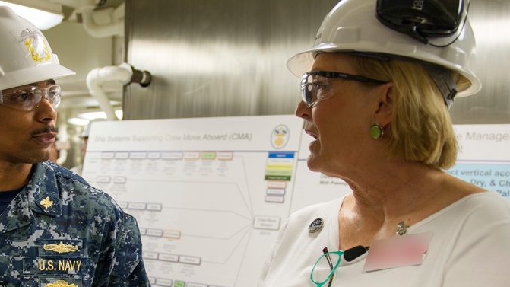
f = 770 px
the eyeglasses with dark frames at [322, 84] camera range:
48.3 in
